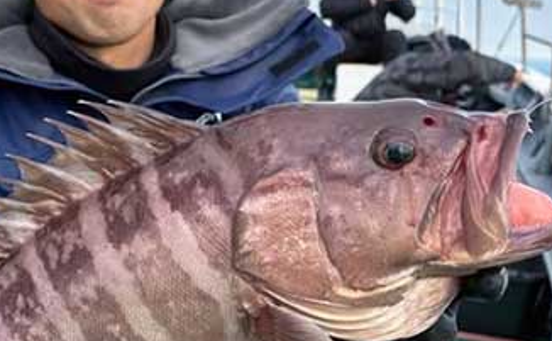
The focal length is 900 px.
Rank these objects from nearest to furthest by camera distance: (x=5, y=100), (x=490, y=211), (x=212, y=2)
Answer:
(x=490, y=211) → (x=5, y=100) → (x=212, y=2)

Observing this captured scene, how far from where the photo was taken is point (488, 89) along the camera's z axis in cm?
946

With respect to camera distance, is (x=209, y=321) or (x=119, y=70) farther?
(x=119, y=70)

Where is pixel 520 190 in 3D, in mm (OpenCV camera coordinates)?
(336, 29, 1299)

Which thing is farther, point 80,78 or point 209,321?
point 80,78

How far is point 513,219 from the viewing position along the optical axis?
4.15 ft

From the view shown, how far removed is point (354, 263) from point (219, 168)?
238mm

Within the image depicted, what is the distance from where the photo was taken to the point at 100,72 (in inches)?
78.6

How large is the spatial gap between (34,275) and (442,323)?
749mm

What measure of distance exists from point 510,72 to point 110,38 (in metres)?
7.79

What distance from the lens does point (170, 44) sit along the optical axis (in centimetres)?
214

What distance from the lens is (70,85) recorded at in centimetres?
188

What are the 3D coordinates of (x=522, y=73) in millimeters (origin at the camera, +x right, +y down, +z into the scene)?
(2490, -979, 9637)

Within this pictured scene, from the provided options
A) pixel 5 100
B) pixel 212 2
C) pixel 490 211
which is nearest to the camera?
pixel 490 211

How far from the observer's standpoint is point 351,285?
1.28 metres

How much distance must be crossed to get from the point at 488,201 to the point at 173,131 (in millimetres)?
468

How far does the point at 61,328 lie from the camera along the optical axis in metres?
1.30

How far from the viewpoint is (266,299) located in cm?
128

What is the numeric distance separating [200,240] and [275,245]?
0.36ft

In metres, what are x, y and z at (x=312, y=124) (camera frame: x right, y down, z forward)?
(0.05, -0.07, 1.34)

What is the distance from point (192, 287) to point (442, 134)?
1.34 ft

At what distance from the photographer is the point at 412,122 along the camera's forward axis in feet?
4.30

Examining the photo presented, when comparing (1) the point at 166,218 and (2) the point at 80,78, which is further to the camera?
(2) the point at 80,78
